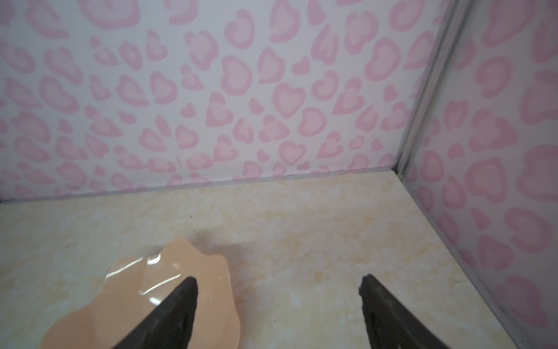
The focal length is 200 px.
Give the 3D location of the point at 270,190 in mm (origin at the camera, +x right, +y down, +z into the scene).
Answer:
(-17, 38, 502)

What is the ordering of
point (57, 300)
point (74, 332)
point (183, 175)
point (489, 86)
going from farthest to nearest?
1. point (183, 175)
2. point (57, 300)
3. point (489, 86)
4. point (74, 332)

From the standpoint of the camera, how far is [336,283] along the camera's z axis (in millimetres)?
329

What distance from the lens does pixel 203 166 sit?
21.33 inches

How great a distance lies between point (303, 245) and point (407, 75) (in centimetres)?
39.5

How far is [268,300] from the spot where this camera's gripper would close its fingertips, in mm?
267

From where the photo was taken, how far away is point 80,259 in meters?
0.40

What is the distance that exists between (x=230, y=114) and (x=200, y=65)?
0.11 m

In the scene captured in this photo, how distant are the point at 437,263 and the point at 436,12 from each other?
1.367 feet

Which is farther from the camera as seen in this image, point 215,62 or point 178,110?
point 178,110

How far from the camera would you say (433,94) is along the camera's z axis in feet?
1.35

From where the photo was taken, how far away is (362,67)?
40.1 cm

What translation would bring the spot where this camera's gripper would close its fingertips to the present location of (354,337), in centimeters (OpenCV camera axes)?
(11.0, 16.6, 18.2)

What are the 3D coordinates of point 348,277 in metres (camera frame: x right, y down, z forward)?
(0.123, 0.165, 0.335)

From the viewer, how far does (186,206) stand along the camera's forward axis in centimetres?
48.8

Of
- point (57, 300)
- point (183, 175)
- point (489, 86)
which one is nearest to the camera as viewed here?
point (489, 86)

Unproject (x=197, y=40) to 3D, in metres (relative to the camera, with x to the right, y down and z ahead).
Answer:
(-0.150, -0.236, 0.370)

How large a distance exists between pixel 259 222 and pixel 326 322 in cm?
21.0

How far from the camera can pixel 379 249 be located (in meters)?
0.36

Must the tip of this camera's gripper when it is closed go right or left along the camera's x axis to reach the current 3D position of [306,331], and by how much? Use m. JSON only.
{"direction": "right", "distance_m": 0.044}

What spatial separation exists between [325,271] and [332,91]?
34.3 centimetres

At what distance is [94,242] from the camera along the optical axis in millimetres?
433

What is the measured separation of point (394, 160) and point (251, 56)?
445 mm

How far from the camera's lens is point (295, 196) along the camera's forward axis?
18.81 inches

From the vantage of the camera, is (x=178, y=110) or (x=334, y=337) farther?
(x=178, y=110)

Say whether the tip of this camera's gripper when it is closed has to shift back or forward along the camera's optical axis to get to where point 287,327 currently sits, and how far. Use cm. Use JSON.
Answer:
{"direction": "forward", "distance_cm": 19.7}

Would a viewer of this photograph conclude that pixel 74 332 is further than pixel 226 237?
No
